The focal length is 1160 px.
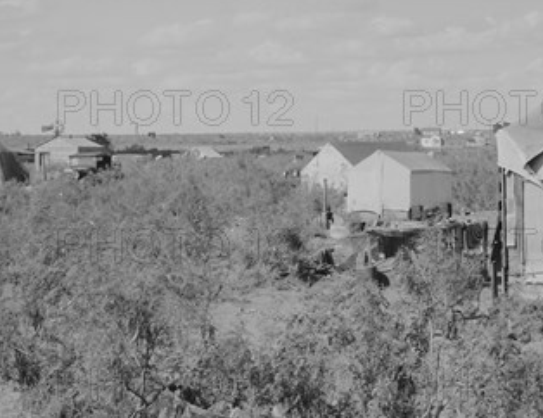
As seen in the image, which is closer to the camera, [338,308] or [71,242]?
[338,308]

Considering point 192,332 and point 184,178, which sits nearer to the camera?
point 192,332

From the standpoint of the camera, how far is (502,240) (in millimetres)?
13670

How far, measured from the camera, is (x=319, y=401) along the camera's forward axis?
875 centimetres

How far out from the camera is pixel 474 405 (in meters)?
7.74

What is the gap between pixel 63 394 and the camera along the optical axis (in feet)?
27.7

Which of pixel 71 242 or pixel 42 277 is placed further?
pixel 71 242

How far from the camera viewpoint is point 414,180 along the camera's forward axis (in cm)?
3007

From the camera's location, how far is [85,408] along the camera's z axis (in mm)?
8414

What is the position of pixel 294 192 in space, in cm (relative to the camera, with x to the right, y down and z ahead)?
(63, -44, 3128)

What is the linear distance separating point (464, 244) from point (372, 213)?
10.0 metres

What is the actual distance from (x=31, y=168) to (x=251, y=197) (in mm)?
20315

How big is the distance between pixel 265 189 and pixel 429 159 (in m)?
5.09

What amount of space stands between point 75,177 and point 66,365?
87.8 feet

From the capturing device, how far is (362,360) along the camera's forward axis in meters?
8.63

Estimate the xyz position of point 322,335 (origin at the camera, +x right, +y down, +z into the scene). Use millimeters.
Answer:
(394, 984, 8983)

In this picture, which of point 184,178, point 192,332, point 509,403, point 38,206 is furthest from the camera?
point 184,178

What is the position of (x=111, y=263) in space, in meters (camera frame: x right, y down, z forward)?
(-1.38, 0.47, 9.93)

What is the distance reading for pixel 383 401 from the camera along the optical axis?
8.40 m

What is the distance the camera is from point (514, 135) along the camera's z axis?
1373 centimetres

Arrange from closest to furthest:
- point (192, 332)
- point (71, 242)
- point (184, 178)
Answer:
1. point (192, 332)
2. point (71, 242)
3. point (184, 178)

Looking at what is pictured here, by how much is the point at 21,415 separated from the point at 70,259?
158 centimetres

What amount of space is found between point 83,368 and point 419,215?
2096cm
